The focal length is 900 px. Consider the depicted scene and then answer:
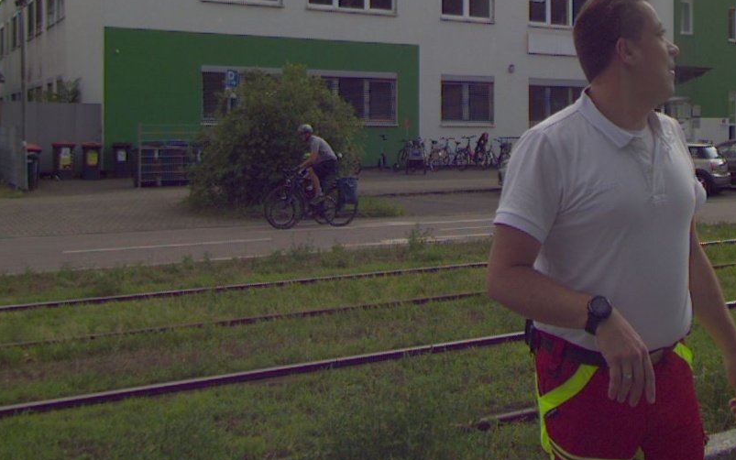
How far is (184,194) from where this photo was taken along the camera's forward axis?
20.5 meters

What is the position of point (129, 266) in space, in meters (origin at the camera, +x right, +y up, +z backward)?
(-2.38, -0.32, -9.41)

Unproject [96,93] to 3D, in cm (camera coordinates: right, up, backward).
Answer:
(-823, 405, -2802)

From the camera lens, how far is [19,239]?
44.0 ft

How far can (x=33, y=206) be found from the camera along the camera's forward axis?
1865 cm

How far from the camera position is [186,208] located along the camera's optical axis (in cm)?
1830

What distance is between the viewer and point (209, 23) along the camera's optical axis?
29.0 m

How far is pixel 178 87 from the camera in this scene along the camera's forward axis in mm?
28762

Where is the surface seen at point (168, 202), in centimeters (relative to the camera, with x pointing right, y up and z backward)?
(-417, 58, -1948)

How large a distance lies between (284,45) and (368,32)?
3.25 meters

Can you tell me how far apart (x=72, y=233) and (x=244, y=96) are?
16.3 feet

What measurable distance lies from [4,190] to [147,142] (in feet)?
12.4

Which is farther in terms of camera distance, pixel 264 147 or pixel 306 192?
pixel 264 147

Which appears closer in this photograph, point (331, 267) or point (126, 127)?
point (331, 267)

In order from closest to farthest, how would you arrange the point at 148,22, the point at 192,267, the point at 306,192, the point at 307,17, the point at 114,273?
1. the point at 114,273
2. the point at 192,267
3. the point at 306,192
4. the point at 148,22
5. the point at 307,17

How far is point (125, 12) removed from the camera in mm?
27726

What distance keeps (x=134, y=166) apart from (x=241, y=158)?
23.4 ft

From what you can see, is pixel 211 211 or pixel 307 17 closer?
pixel 211 211

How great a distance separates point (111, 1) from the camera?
1084 inches

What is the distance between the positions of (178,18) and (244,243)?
1812 cm

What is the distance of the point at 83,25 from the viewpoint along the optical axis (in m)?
29.3

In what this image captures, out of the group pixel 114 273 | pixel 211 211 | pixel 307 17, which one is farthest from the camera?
pixel 307 17

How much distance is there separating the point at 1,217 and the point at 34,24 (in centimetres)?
2627
